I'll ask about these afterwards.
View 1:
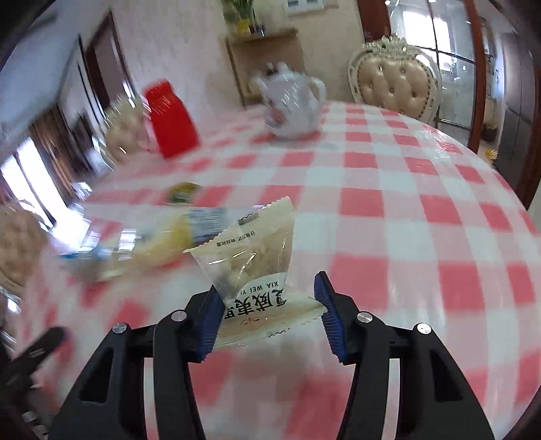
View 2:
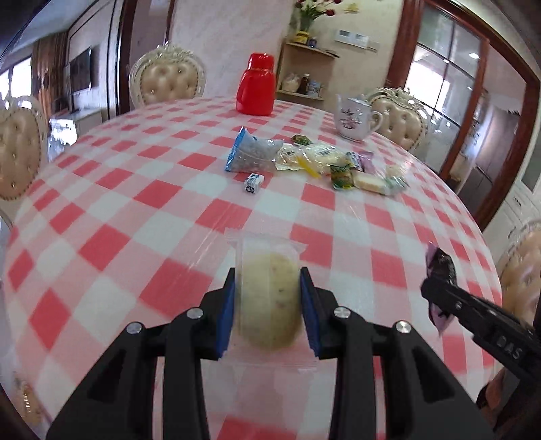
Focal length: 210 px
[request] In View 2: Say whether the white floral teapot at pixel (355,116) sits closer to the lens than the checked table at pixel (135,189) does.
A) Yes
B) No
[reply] B
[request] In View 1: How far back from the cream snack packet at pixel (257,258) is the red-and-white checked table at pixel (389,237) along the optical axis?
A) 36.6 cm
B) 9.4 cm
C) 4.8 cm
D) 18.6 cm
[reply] B
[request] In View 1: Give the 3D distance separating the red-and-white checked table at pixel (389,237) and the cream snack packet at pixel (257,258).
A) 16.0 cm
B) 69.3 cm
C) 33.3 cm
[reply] A
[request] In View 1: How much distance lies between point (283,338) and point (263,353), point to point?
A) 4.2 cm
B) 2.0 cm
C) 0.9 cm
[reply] B
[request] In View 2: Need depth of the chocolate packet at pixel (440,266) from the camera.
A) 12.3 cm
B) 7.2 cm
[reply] A
